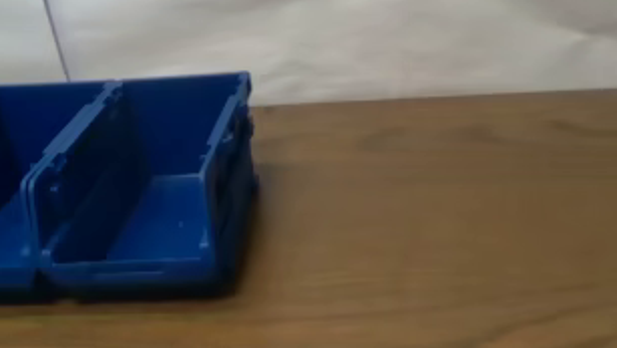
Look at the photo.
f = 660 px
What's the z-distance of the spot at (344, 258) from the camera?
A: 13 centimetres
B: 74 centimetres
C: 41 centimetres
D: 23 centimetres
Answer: C: 41 centimetres
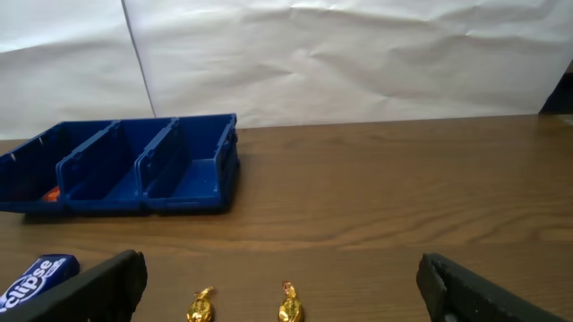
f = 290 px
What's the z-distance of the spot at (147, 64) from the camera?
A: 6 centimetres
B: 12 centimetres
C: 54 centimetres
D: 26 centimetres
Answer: C: 54 centimetres
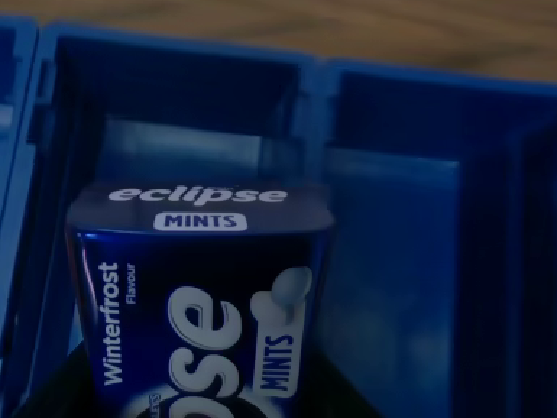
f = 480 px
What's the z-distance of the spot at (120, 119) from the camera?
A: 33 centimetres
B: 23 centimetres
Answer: B: 23 centimetres
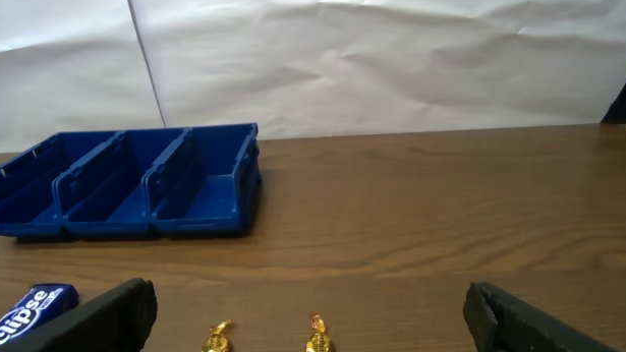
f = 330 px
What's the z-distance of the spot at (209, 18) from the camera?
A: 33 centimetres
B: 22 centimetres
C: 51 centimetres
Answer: C: 51 centimetres
